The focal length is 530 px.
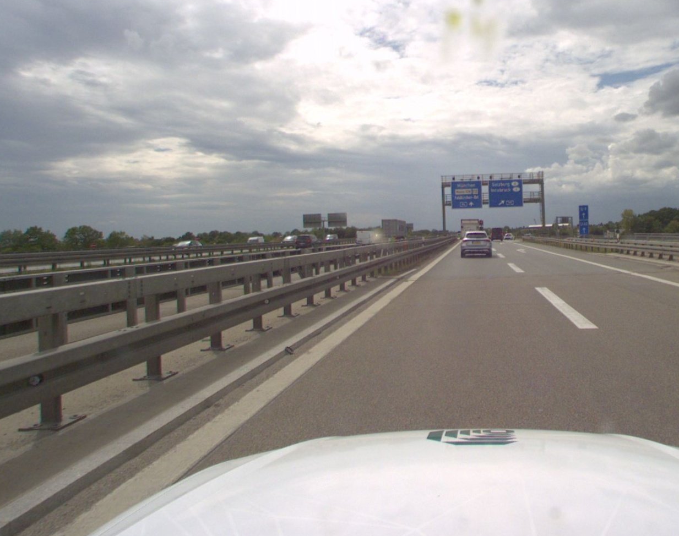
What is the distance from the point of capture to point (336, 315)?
9777mm

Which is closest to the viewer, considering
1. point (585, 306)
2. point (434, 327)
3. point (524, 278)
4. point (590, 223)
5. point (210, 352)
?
point (210, 352)

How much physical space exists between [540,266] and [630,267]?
376 cm

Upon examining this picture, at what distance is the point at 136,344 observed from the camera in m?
5.22

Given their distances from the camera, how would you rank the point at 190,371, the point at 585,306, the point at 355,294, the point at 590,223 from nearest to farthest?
the point at 190,371
the point at 585,306
the point at 355,294
the point at 590,223

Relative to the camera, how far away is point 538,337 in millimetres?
7124

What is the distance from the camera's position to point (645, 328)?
23.6ft

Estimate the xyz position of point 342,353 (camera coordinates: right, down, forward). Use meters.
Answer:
(0.09, 1.05, 6.92)

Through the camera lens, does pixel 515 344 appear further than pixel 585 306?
No

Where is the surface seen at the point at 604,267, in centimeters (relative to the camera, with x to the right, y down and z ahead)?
(1043, 5, 1945)

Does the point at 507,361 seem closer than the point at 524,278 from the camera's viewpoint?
Yes

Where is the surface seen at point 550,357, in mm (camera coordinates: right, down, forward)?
(2489, 1059, 5990)

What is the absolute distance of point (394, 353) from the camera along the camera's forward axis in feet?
22.5

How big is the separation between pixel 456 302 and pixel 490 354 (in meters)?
4.81

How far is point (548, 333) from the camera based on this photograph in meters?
7.38

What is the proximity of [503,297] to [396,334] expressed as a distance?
14.9ft

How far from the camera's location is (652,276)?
15.0 meters

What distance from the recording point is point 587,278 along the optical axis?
49.9ft

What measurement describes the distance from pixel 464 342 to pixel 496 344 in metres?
0.52

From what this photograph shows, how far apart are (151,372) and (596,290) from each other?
10.1 meters

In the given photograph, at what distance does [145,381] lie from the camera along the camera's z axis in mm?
5838

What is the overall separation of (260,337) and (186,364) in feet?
4.93

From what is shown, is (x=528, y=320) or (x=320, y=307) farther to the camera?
(x=320, y=307)
